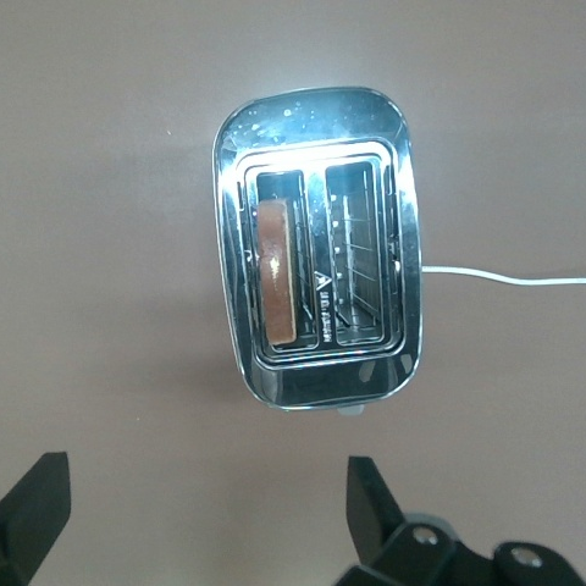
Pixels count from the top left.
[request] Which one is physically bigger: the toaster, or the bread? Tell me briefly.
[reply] That's the toaster.
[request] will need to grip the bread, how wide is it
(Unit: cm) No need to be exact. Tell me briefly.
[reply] About 2cm across.
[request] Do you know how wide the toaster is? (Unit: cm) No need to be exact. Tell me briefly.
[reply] It measures about 16cm.
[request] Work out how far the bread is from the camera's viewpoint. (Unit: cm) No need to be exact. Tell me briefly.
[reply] Maybe 32cm.
